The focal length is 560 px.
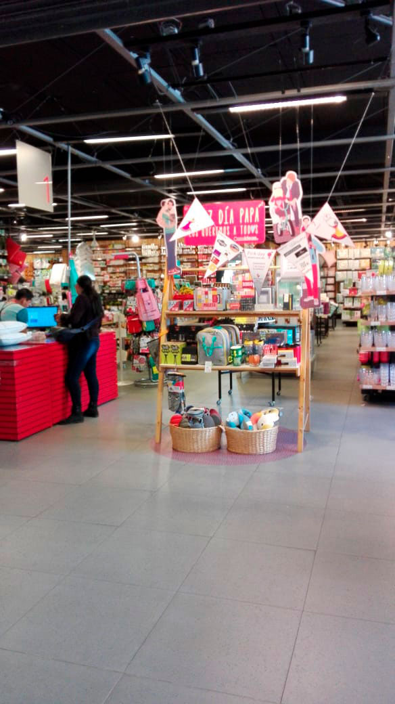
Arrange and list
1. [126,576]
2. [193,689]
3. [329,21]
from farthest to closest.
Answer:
1. [329,21]
2. [126,576]
3. [193,689]

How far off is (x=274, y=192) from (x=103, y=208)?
11152 millimetres

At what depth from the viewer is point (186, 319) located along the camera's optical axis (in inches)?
297

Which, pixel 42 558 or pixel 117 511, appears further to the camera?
pixel 117 511

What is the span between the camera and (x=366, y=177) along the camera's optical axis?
14.3 meters

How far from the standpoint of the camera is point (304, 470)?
4.31 metres

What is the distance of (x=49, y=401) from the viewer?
226 inches

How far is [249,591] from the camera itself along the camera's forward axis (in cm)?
258

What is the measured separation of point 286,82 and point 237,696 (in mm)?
8498

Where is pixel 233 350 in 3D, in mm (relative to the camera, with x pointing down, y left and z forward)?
(-15, -318, 4895)

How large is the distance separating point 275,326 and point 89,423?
7.28 feet

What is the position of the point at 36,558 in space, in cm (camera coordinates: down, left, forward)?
(109, 86, 296)

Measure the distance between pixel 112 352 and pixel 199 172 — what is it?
539 centimetres

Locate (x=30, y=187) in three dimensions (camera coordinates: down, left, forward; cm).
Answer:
(-229, 232, 774)

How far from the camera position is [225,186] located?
14.3 meters

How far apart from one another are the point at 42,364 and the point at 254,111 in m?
6.40

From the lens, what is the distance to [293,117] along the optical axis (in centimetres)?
1002

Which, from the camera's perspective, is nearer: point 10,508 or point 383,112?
point 10,508

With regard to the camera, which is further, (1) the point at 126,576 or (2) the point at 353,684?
(1) the point at 126,576

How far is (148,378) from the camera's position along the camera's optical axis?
28.3 feet

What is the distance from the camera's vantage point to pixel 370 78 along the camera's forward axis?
8320 mm

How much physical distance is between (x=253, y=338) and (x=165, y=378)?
96cm

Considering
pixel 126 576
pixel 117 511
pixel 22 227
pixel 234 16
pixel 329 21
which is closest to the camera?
pixel 126 576
